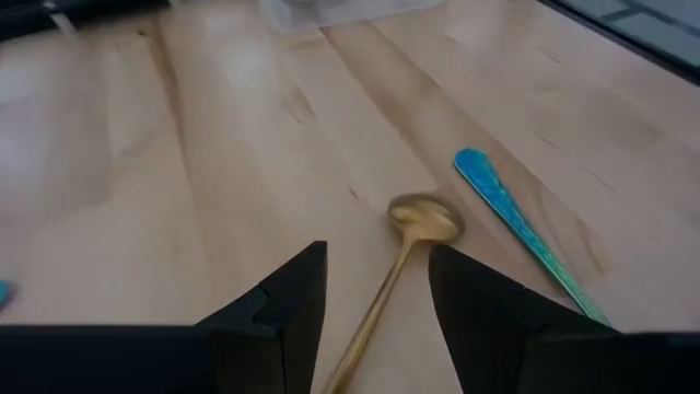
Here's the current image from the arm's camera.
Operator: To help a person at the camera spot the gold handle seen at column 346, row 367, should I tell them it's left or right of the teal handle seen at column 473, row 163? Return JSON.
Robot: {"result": "left"}
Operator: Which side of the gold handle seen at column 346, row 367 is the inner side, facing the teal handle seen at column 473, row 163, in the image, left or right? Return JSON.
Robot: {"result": "right"}
